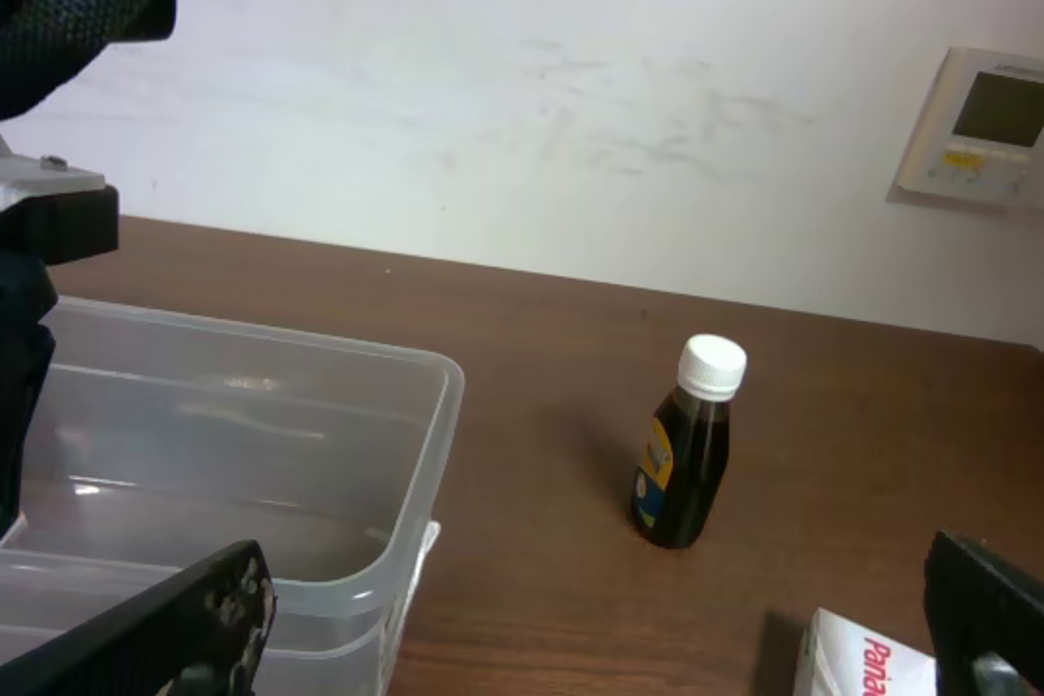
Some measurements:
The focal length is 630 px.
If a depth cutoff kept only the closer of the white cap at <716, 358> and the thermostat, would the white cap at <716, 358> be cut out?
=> No
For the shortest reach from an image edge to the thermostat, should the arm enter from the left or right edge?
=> Right
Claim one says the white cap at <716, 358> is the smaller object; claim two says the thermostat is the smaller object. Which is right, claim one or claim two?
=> Claim one
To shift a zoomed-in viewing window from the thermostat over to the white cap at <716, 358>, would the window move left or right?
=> Left
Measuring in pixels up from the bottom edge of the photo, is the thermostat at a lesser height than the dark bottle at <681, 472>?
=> No
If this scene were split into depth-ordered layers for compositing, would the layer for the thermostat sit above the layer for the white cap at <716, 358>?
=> No
